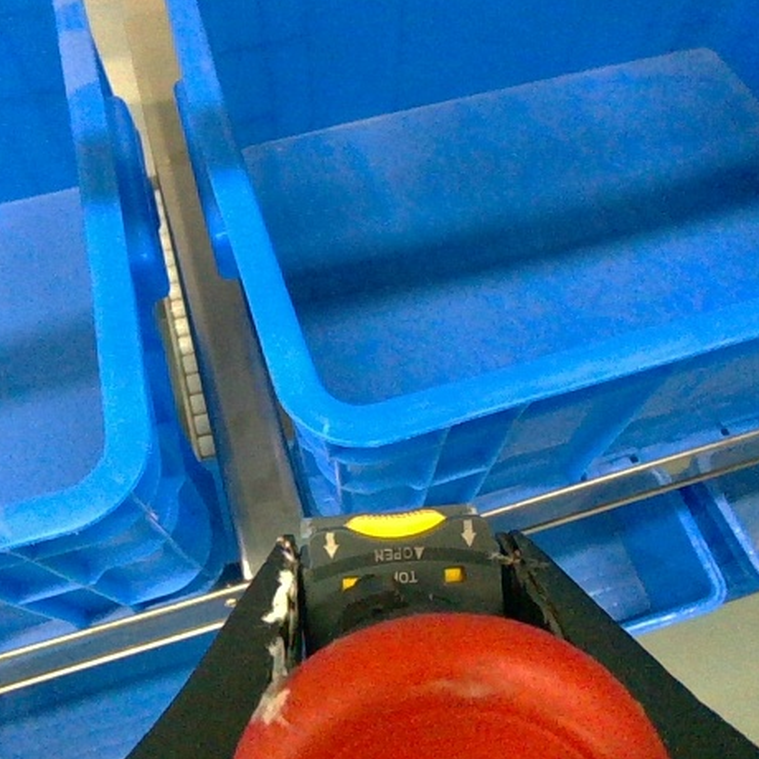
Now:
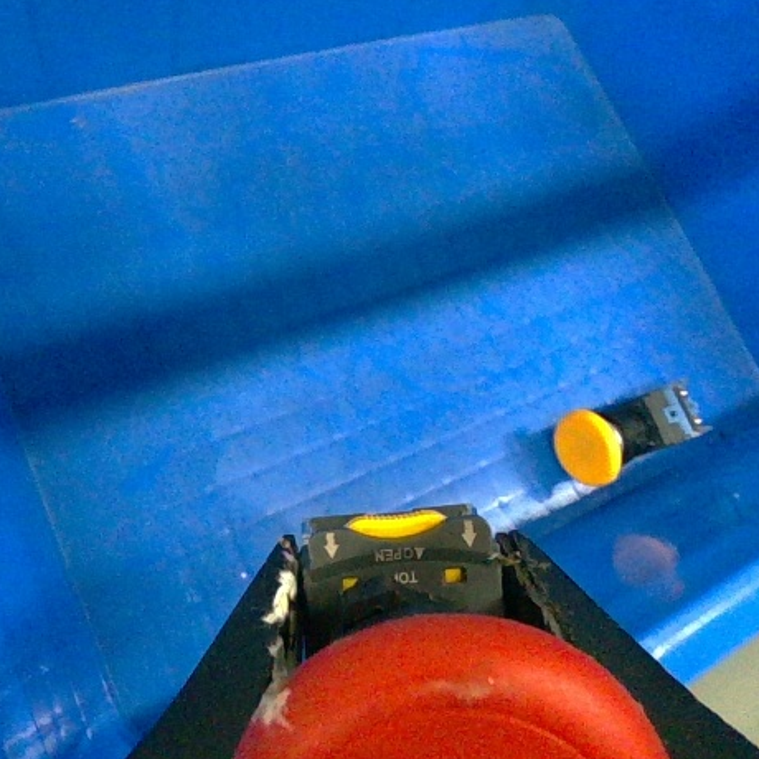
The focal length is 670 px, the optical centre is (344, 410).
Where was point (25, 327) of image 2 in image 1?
[290, 261]
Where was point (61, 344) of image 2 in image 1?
[312, 272]
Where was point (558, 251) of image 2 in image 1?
[709, 217]
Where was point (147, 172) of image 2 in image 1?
[375, 170]
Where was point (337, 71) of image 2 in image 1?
[516, 102]
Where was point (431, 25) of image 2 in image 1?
[593, 65]
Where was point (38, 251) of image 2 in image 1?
[302, 218]
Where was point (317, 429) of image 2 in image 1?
[490, 334]
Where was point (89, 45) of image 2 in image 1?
[343, 90]
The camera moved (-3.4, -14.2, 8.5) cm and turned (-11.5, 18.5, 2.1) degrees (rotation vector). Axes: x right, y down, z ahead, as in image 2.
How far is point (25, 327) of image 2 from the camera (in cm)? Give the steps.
Same point in image 1: (290, 261)
Lens distortion: small
Corrected for the turn = (290, 261) rotated by (11.5, -18.5, -2.1) degrees = (35, 96)
Parallax in y = 96 - 327 = -231 px
Pixels from centre = 96 - 410 = -314 px
Depth = (focal length * move down - pixels from centre * move ahead) / parallax = (670 * (-14.2) - (-314) * 8.5) / (-231) = (-9514 - (-2669)) / (-231) = -6845 / (-231) = 29.6 cm
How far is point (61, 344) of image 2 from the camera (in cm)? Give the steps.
Same point in image 1: (312, 272)
Lens distortion: small
Corrected for the turn = (312, 272) rotated by (11.5, -18.5, -2.1) degrees = (64, 112)
Parallax in y = 112 - 344 = -232 px
Pixels from centre = 112 - 410 = -298 px
Depth = (focal length * move down - pixels from centre * move ahead) / parallax = (670 * (-14.2) - (-298) * 8.5) / (-232) = (-9514 - (-2533)) / (-232) = -6981 / (-232) = 30.1 cm
